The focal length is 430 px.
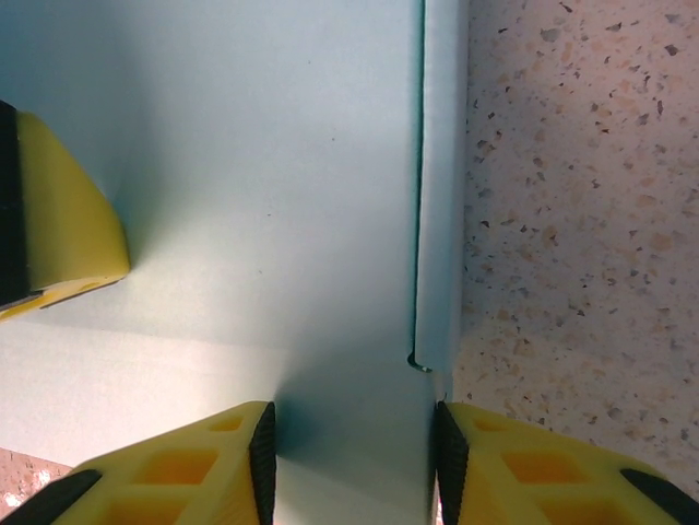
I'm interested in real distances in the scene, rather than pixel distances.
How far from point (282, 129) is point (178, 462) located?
6.8 cm

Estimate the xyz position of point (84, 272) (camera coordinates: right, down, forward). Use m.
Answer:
(-0.053, 0.001, 0.085)

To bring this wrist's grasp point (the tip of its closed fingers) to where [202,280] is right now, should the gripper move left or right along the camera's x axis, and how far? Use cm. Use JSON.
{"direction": "left", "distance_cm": 3.6}

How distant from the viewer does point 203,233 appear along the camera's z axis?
100mm

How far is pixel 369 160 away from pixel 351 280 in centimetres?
2.5

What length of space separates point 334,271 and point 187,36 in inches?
2.73

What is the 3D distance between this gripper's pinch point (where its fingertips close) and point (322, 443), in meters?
0.009

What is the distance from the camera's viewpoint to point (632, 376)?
0.103m

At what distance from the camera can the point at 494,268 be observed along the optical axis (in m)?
0.114

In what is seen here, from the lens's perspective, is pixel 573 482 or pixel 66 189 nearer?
pixel 573 482

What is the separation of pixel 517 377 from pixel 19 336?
14.2 cm

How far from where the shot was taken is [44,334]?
0.392 ft

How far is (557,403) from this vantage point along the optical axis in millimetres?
109

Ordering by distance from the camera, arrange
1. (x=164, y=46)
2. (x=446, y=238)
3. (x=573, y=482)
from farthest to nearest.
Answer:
(x=164, y=46) → (x=446, y=238) → (x=573, y=482)

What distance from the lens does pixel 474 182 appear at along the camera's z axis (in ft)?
0.382

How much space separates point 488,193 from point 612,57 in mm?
43

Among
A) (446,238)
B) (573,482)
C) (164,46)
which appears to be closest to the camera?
(573,482)

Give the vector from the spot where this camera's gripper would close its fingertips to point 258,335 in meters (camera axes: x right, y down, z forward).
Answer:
(-0.022, -0.019, 0.003)

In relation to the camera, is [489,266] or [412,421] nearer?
[412,421]

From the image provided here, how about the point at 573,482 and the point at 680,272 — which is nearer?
the point at 573,482

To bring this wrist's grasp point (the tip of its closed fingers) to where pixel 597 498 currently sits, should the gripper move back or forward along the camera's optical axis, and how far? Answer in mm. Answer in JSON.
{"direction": "back", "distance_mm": 37}

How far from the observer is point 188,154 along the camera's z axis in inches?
4.00

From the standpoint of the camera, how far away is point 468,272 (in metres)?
0.117

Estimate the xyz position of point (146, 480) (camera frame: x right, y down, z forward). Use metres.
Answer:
(-0.031, 0.033, 0.065)

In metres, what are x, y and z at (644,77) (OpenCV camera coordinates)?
(0.071, -0.046, 0.102)

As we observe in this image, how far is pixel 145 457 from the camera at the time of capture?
6.7 centimetres
